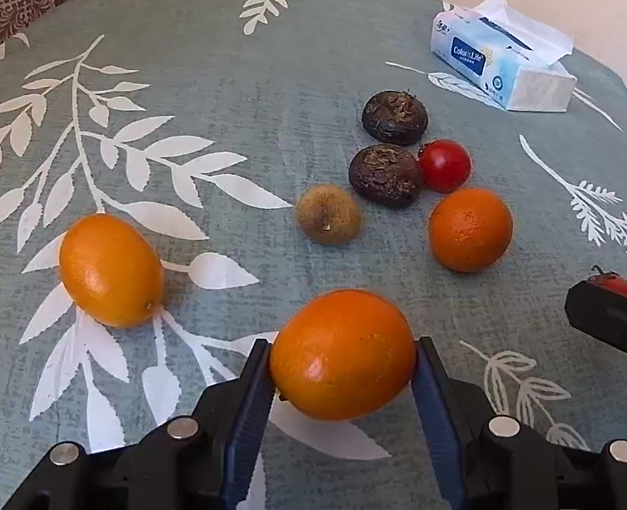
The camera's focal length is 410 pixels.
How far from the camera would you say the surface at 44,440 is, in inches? approximately 4.2in
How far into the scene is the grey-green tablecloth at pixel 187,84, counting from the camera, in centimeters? approximately 25.9cm
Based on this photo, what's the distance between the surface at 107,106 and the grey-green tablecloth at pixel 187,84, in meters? approximately 0.059m
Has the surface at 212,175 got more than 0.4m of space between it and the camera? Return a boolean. false
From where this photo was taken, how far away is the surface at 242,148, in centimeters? approximately 22.1cm
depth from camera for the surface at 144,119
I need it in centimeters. approximately 22.7cm
